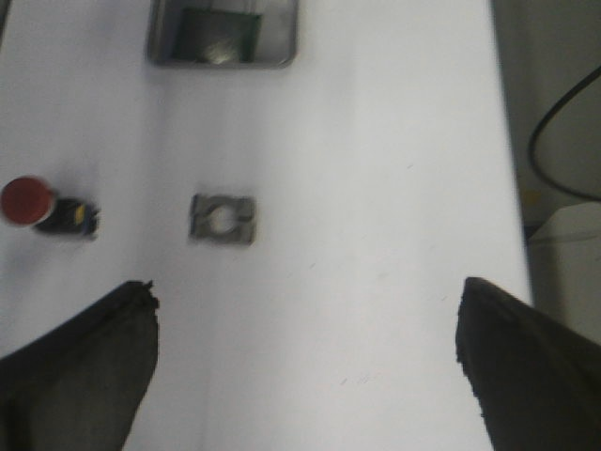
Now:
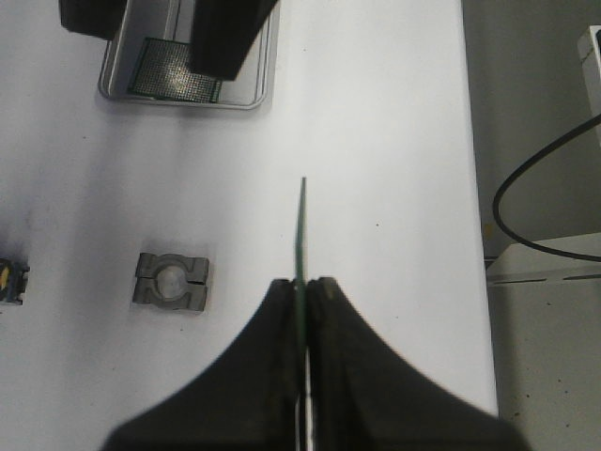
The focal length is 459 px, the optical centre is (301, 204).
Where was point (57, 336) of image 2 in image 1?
[125, 268]
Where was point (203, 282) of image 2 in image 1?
[250, 219]
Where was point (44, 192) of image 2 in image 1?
[109, 145]
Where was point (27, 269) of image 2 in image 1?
[99, 210]
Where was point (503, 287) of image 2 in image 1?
[551, 247]
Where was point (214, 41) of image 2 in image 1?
moved
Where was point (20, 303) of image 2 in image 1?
[95, 236]
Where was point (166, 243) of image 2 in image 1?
[216, 187]
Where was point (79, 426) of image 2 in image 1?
hidden
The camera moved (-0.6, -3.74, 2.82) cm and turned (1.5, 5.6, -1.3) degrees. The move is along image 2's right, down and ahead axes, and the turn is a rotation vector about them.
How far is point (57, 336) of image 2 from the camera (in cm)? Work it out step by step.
Match in image 1: (125, 268)
Lens distortion: small
Corrected for the turn = (125, 268) rotated by (-1.5, -5.6, 1.3) degrees = (69, 279)
Shift in y = 279 - 336 = -57 px
Pixels from centre = 279 - 204 = 75 px
Depth = (focal length * move down - pixels from centre * move ahead) / shift = (459 * (-3.74) - 75 * 2.82) / (-57) = (-1716.66 - 211.5) / (-57) = -1928.16 / (-57) = 33.8 cm
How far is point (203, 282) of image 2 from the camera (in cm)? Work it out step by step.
Match in image 1: (250, 219)
Lens distortion: small
Corrected for the turn = (250, 219) rotated by (-1.5, -5.6, 1.3) degrees = (203, 230)
Shift in y = 230 - 282 = -52 px
Pixels from centre = 230 - 204 = 26 px
Depth = (focal length * move down - pixels from centre * move ahead) / shift = (459 * (-3.74) - 26 * 2.82) / (-52) = (-1716.66 - 73.32) / (-52) = -1789.98 / (-52) = 34.4 cm
